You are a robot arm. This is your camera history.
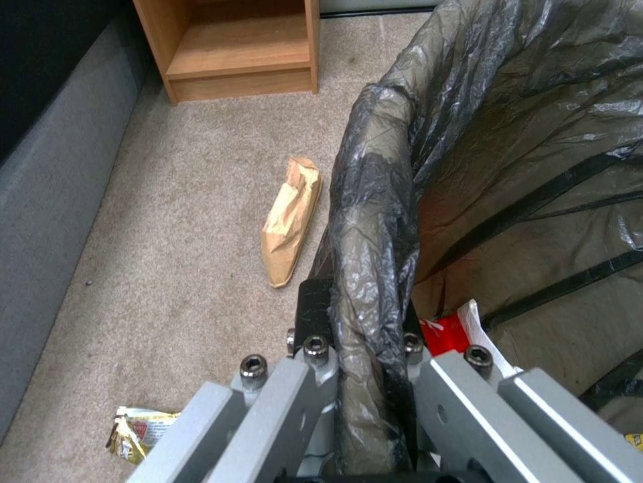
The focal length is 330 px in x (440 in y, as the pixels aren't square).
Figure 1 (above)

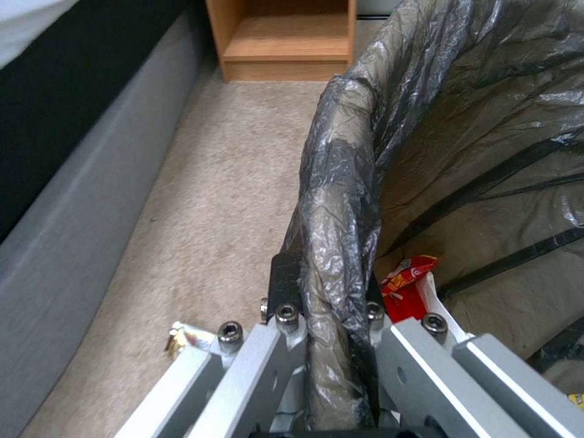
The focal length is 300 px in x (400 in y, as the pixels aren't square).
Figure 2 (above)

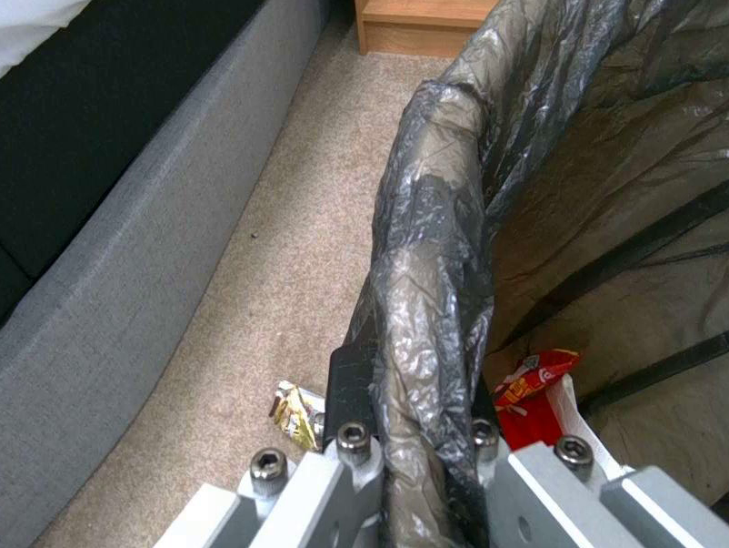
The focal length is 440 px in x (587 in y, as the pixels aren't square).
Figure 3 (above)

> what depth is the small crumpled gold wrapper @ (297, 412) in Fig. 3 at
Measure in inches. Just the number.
19.5
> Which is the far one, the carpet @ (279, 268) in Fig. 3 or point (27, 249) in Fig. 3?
carpet @ (279, 268) in Fig. 3
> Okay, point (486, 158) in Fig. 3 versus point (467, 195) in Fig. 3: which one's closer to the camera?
point (467, 195) in Fig. 3
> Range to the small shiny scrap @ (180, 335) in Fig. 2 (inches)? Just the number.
18.9
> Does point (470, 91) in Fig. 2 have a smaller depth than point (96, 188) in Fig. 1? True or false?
true
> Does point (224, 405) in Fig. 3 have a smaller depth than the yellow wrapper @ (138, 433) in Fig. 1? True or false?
false
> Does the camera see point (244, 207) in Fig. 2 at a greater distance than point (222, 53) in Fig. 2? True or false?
false
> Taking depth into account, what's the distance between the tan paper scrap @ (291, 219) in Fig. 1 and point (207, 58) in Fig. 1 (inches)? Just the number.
19.7
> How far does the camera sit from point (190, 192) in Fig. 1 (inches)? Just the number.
27.7
